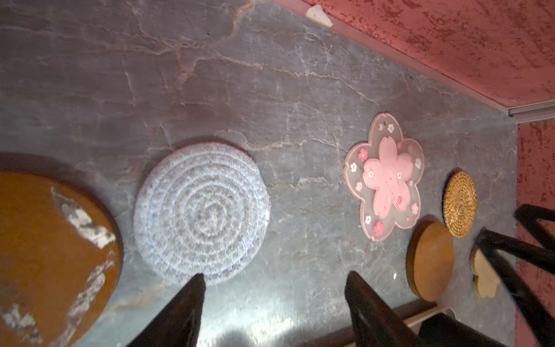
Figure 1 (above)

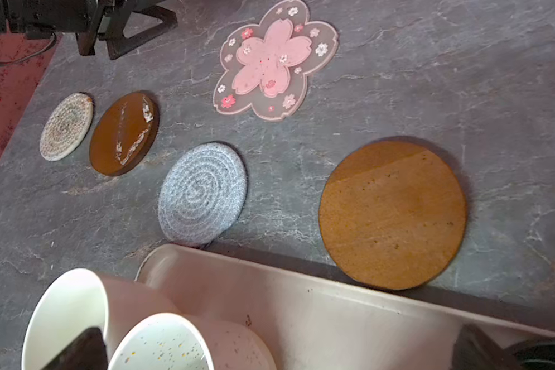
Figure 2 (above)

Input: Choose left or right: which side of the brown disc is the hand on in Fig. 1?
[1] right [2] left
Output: 1
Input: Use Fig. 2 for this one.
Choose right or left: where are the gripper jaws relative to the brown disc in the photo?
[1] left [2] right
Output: 1
